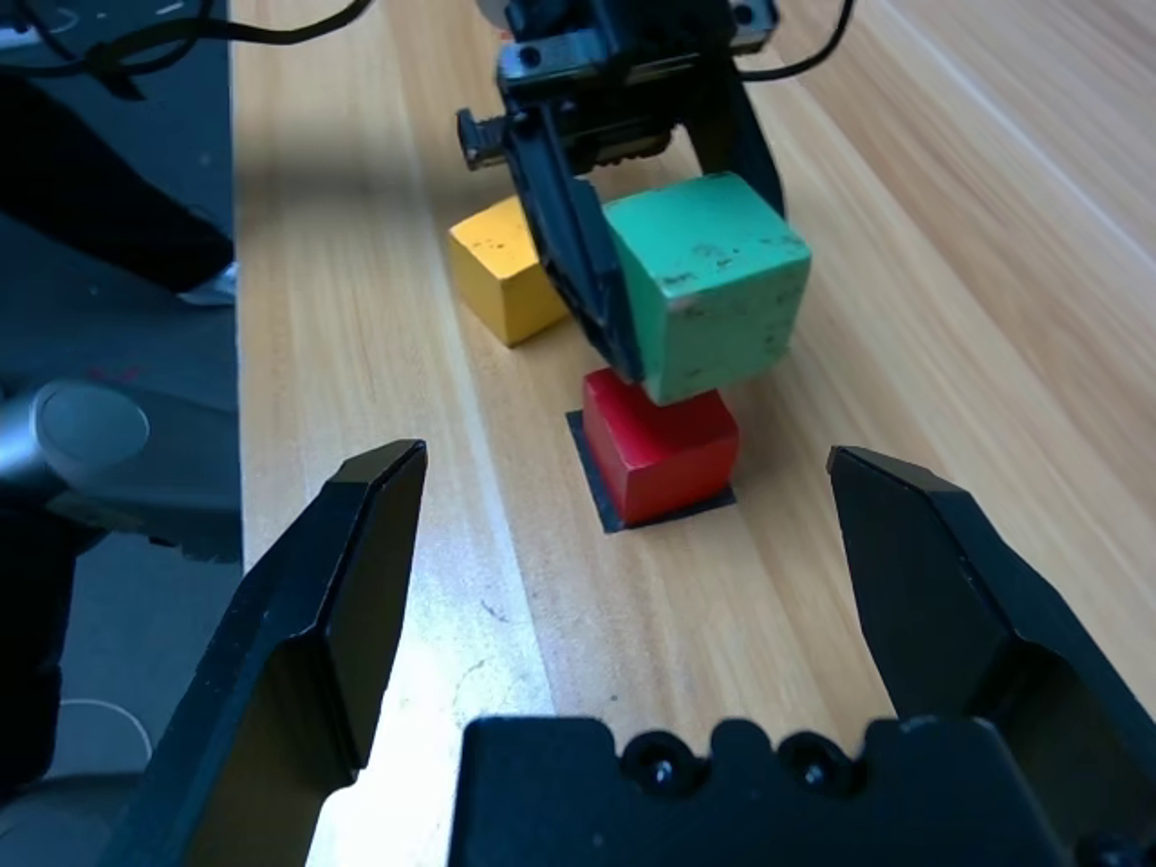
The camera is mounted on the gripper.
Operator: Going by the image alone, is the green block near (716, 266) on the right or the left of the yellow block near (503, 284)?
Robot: right
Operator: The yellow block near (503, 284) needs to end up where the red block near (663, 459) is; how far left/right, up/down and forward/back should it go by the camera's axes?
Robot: right 5.5 centimetres, then down 6.5 centimetres, then back 4.5 centimetres
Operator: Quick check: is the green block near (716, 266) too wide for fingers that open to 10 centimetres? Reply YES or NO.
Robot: NO
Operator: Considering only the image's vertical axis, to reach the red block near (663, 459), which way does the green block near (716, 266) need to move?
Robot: down
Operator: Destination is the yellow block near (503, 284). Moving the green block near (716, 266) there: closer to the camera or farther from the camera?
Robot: farther
